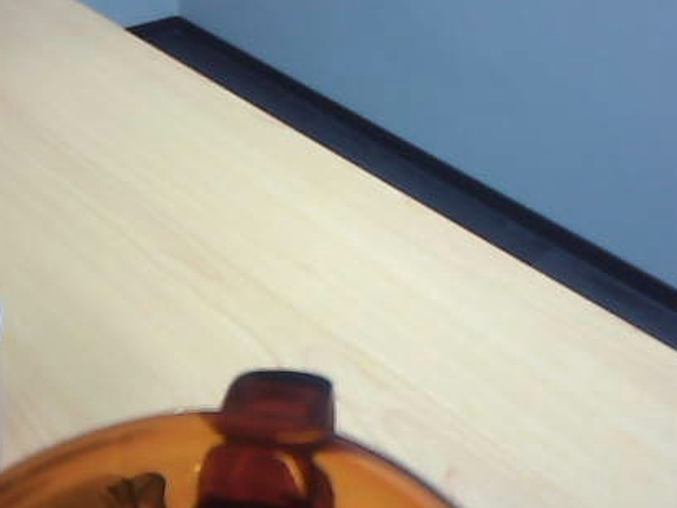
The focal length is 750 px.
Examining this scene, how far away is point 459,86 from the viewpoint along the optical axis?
1.871 meters

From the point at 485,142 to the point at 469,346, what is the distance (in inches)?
57.62

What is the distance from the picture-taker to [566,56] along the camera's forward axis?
5.368 feet

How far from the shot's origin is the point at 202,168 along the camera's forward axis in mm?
614

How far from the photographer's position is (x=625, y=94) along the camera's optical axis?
158.2 cm

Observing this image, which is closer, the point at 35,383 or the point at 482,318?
the point at 35,383

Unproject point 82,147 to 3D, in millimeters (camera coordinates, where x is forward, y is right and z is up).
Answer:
(615, -212, 89)

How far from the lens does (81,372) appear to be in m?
0.431

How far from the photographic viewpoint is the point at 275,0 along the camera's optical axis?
86.76 inches

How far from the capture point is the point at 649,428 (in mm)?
459

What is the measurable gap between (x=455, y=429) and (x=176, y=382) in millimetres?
165

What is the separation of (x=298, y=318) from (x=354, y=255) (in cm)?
8.1

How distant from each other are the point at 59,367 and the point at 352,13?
1747 mm

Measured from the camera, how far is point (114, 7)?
93.30 inches

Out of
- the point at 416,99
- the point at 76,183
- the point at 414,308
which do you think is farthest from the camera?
the point at 416,99

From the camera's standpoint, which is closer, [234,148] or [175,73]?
[234,148]

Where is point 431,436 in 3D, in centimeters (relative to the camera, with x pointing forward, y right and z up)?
(43.0, 5.3, -10.5)

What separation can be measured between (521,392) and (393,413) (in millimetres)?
86

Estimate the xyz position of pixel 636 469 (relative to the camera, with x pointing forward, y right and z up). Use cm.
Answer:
(43.3, 17.0, -12.3)

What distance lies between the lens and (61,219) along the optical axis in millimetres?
538

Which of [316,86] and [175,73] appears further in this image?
[316,86]

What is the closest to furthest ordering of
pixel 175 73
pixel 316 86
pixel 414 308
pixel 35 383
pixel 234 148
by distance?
pixel 35 383, pixel 414 308, pixel 234 148, pixel 175 73, pixel 316 86
